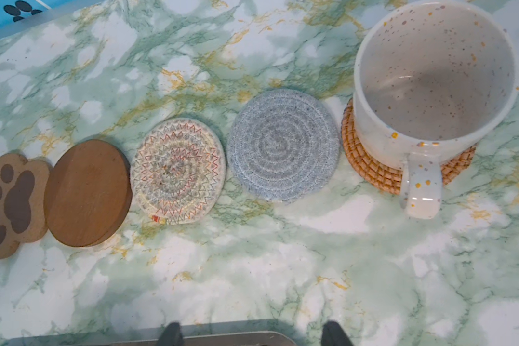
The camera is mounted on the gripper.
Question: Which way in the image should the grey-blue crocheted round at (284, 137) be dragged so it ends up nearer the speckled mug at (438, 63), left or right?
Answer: Right

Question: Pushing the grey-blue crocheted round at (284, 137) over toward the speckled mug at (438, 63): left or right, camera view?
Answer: Right

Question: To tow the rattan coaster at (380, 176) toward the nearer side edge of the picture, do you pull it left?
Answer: No

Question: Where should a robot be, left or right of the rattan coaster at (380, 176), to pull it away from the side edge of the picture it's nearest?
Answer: Left

